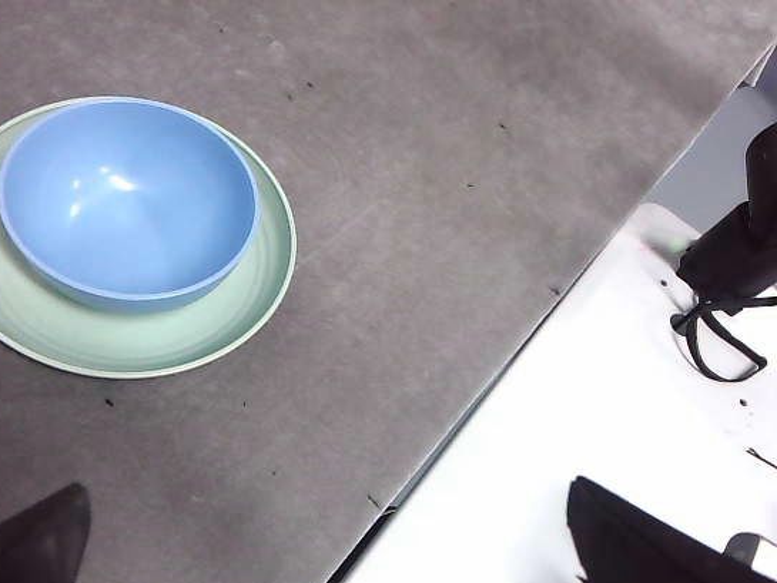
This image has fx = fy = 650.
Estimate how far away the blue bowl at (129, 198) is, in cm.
37.8
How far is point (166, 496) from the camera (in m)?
0.34
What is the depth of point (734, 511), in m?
0.43
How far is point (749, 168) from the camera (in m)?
0.45
